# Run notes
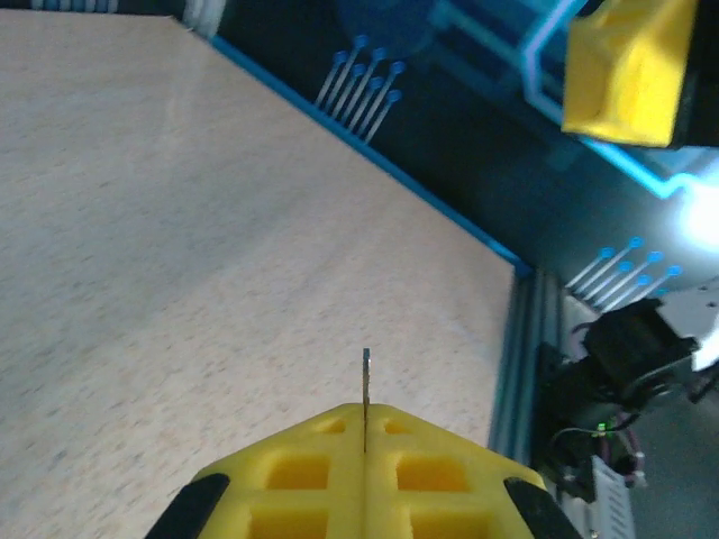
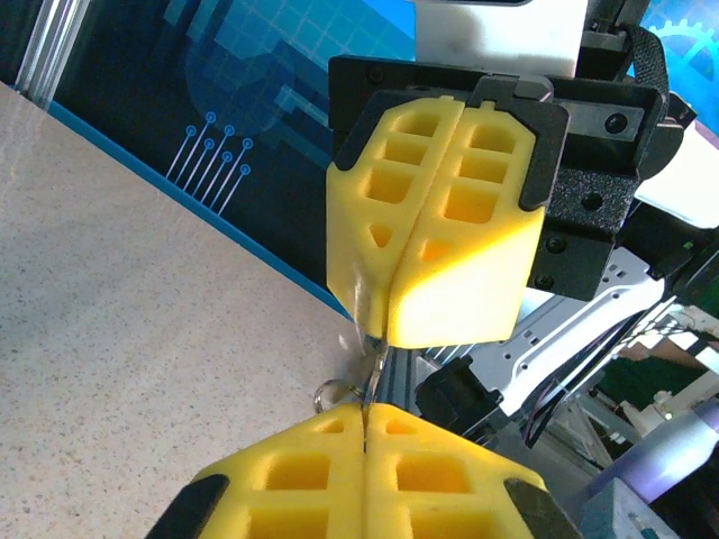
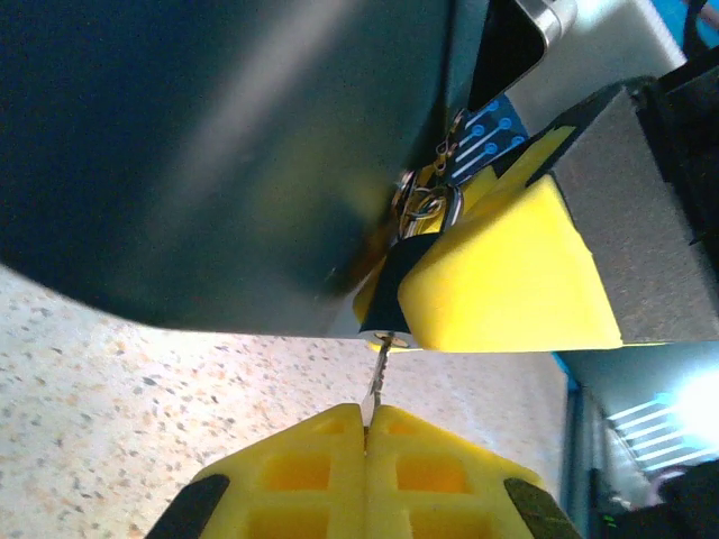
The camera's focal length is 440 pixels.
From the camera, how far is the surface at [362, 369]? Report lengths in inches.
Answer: It's 11.1 in away.
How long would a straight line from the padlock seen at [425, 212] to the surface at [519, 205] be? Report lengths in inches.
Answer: ~1.4 in
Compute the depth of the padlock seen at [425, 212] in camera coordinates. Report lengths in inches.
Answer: About 4.5 in from the camera.
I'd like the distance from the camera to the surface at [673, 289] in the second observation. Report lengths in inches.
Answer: Estimated at 16.0 in.
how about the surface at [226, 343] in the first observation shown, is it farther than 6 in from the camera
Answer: yes
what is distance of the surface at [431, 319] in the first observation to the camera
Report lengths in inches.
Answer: Roughly 19.4 in.
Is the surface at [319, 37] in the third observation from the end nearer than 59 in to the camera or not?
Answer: yes
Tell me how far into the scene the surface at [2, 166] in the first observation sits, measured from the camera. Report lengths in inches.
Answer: 13.7 in or so.
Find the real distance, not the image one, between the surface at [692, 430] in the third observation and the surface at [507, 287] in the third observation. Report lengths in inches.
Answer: It's about 29.8 in.
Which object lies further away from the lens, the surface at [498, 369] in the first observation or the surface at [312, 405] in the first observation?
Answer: The surface at [498, 369] in the first observation is deeper.
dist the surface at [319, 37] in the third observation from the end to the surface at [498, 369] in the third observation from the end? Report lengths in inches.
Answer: It comes to 23.3 in.
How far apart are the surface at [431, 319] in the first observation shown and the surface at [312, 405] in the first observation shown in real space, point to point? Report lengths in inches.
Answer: ~7.9 in
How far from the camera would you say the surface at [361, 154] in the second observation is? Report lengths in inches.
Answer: About 4.2 in.
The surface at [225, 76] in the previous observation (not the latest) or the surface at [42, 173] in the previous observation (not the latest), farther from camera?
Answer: The surface at [225, 76] in the previous observation (not the latest), by depth.
